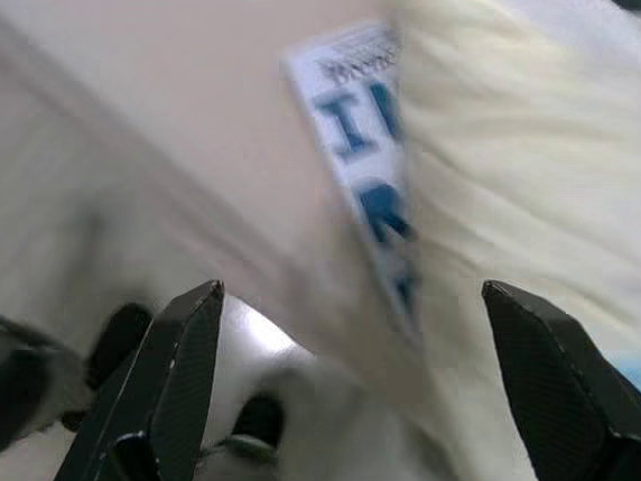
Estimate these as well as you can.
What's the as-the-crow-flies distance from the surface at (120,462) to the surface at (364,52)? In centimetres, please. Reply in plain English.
The real-world distance between the surface at (120,462) and the surface at (364,52) is approximately 23.4 centimetres.
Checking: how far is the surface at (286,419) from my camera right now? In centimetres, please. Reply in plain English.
The camera is separated from the surface at (286,419) by 67.5 centimetres.
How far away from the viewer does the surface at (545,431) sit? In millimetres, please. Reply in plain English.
Seen from the camera, the surface at (545,431) lies at a depth of 85 millimetres.
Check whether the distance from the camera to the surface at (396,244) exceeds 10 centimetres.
yes
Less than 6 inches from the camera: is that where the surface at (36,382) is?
no
